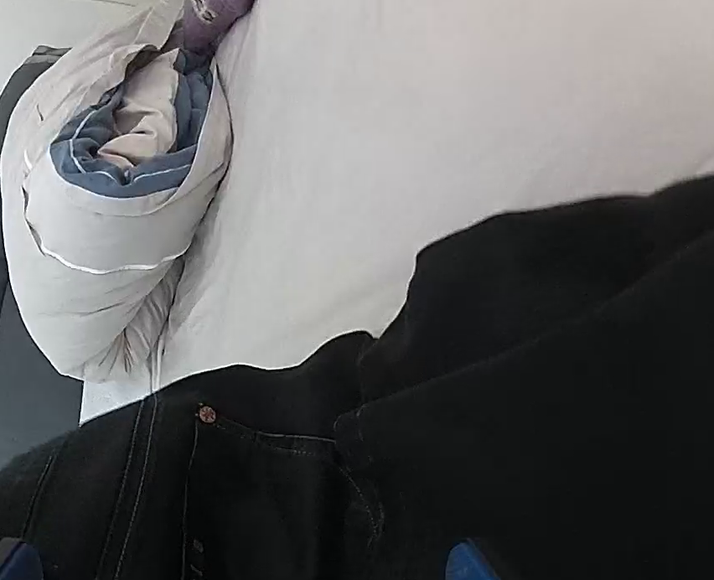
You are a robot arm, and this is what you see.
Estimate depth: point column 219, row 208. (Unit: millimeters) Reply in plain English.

From the lens, point column 219, row 208 is about 715 mm away.

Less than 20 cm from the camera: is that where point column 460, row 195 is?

no

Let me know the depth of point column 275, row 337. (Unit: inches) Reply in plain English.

The camera is separated from point column 275, row 337 by 17.2 in.

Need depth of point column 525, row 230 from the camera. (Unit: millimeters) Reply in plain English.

The depth of point column 525, row 230 is 188 mm.

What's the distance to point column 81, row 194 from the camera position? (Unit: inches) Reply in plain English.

The estimated depth of point column 81, row 194 from the camera is 23.5 in.

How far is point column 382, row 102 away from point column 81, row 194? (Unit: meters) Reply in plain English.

As the crow flies, point column 382, row 102 to point column 81, row 194 is 0.452 m.

